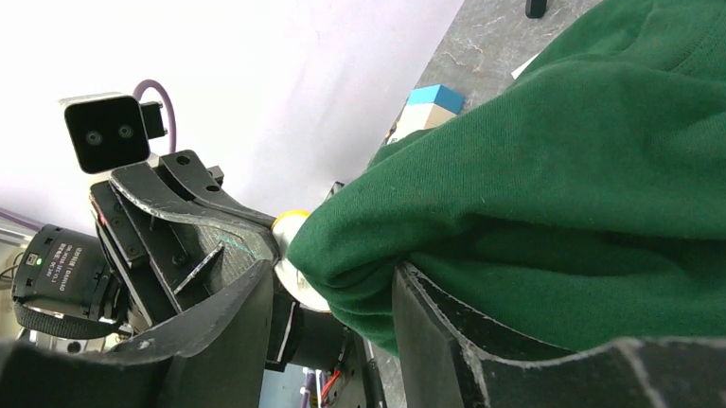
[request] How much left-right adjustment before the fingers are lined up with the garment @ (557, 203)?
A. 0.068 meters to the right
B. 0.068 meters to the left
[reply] A
